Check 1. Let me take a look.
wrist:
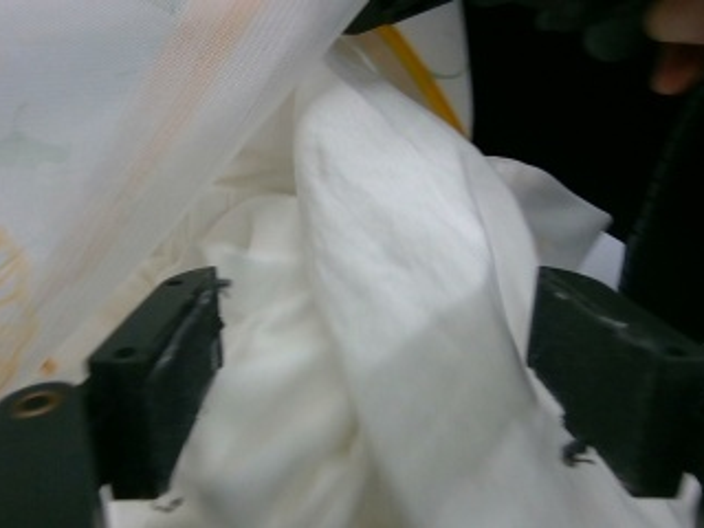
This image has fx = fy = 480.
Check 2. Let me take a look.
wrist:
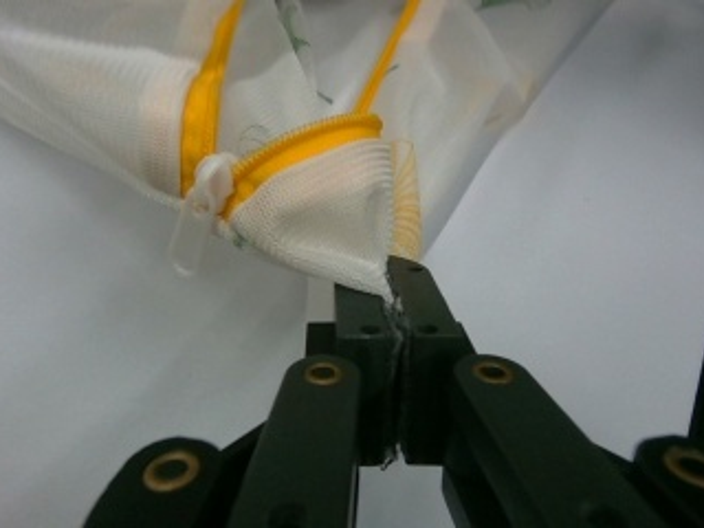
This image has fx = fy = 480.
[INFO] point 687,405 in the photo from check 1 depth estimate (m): 0.066
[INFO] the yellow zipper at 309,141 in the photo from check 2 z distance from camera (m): 0.093
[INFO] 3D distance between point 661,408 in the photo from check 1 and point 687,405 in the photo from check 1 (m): 0.003
